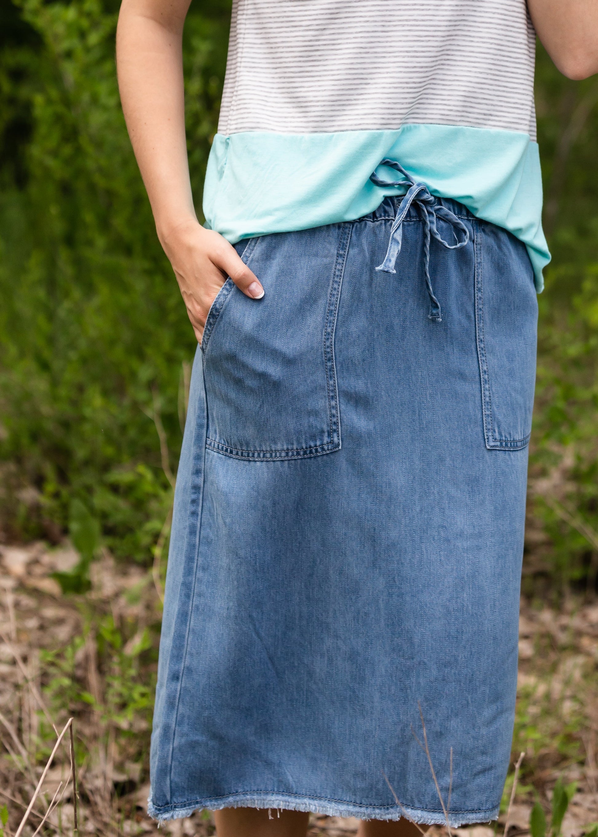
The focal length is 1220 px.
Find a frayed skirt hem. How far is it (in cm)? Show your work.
Position in the image: (321, 808)
Edges: (147, 803), (497, 816)
Apparent size = sqrt((497 - 147)**2 + (816 - 803)**2) = 350 px
Actual size ~ 40.5 cm
Distance = focal length * actual size / apparent size = 1220 * 40.5 / 350 = 141.2 cm
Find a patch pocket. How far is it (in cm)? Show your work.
Position in the image: (277, 351)
Edges: (255, 458), (300, 232)
Apparent size = sqrt((300 - 255)**2 + (458 - 232)**2) = 230 px
Actual size ~ 25.9 cm
Distance = focal length * actual size / apparent size = 1220 * 25.9 / 230 = 137.4 cm
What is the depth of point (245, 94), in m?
1.419
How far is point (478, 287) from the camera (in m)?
1.393
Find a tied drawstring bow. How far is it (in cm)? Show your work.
Position in the image: (430, 226)
Edges: (395, 161), (441, 320)
Apparent size = sqrt((441 - 395)**2 + (320 - 161)**2) = 166 px
Actual size ~ 18.6 cm
Distance = focal length * actual size / apparent size = 1220 * 18.6 / 166 = 136.7 cm
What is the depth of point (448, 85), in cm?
137.6
